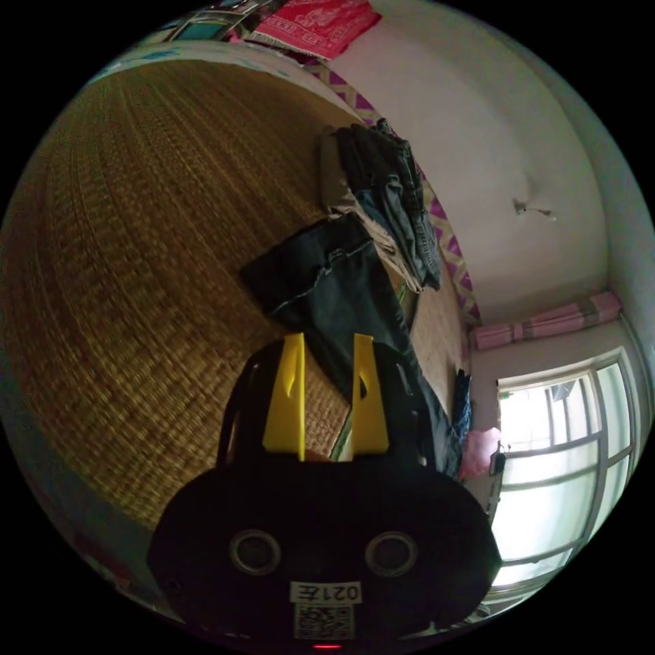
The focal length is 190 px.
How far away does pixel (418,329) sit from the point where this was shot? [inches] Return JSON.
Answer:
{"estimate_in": 22.4}
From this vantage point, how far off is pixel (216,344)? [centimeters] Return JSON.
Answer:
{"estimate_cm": 15.3}
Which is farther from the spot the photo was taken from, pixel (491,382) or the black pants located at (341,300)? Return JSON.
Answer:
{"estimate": "pixel (491,382)"}
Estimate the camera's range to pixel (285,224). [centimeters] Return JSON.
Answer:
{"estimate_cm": 24.0}
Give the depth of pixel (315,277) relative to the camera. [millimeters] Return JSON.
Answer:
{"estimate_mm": 233}
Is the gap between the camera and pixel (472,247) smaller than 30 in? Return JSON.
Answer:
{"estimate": false}
